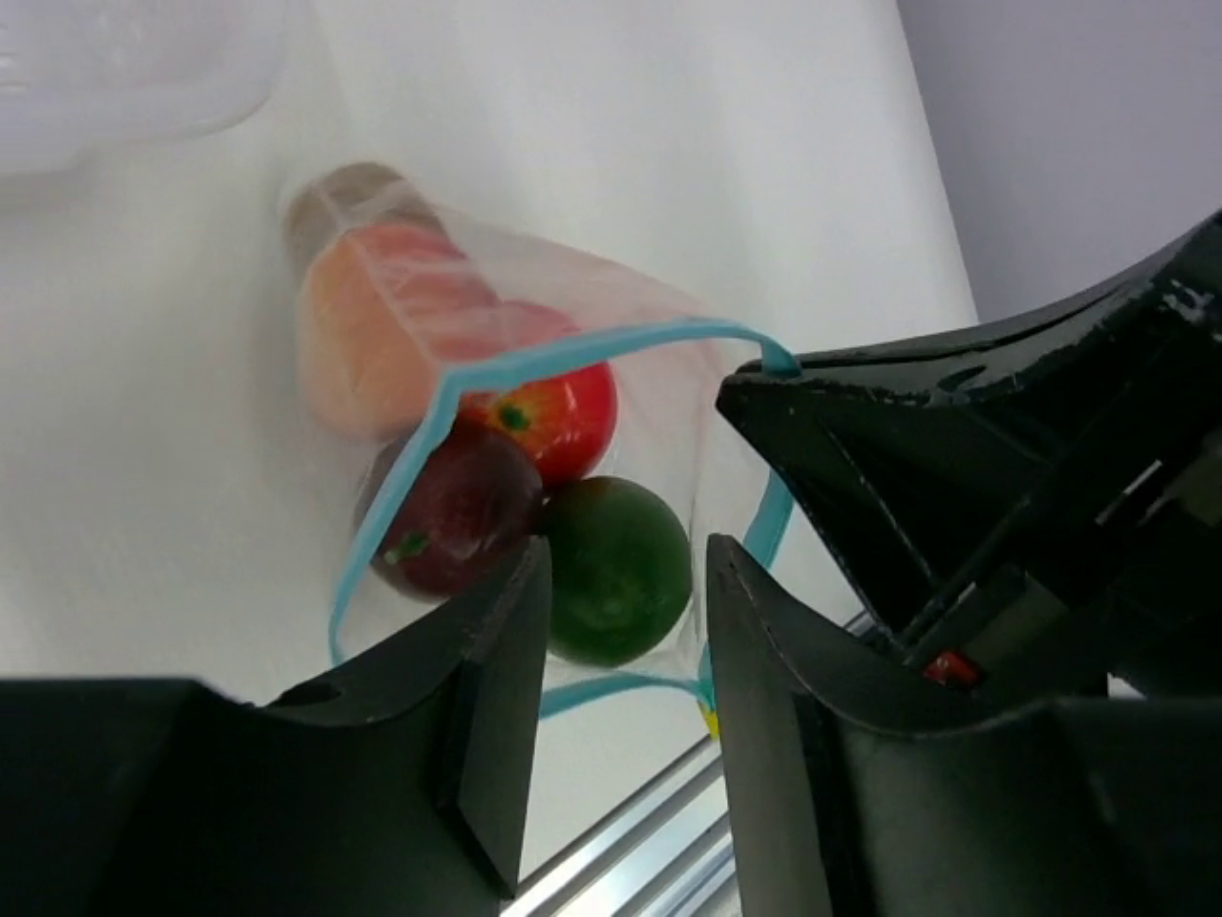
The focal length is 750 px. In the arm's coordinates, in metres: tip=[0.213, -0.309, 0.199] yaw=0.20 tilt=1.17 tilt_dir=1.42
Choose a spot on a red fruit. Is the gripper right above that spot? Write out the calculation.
Red fruit: at (451, 526)
Where the gripper would land: (449, 566)
Offset right in the image ~ -0.001 m
Offset up in the image ~ 0.011 m
Image right, in the arm's axes = (cos(yaw), sin(yaw)) = (cos(0.20), sin(0.20)) = (0.980, 0.199)
Image up, in the arm's axes = (-sin(yaw), cos(yaw)) = (-0.199, 0.980)
Move = offset right * image right + offset up * image up = -0.001 * (0.980, 0.199) + 0.011 * (-0.199, 0.980) = (-0.003, 0.011) m
Target = tip + move = (0.213, -0.309) + (-0.003, 0.011) = (0.210, -0.298) m
Distance to move = sqrt((-0.003)**2 + 0.011**2) = 0.011 m
Lined up (within 0.02 m)? 0.011 < 0.02, so yes
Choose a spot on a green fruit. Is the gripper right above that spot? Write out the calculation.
Green fruit: at (621, 553)
Where the gripper would land: (449, 566)
Offset right in the image ~ 0.052 m
Offset up in the image ~ 0.005 m
Image right, in the arm's axes = (cos(yaw), sin(yaw)) = (cos(0.20), sin(0.20)) = (0.980, 0.199)
Image up, in the arm's axes = (-sin(yaw), cos(yaw)) = (-0.199, 0.980)
Move = offset right * image right + offset up * image up = 0.052 * (0.980, 0.199) + 0.005 * (-0.199, 0.980) = (0.050, 0.015) m
Target = tip + move = (0.213, -0.309) + (0.050, 0.015) = (0.263, -0.294) m
Distance to move = sqrt(0.050**2 + 0.015**2) = 0.052 m
Lined up (within 0.02 m)? 0.052 >= 0.02, so no
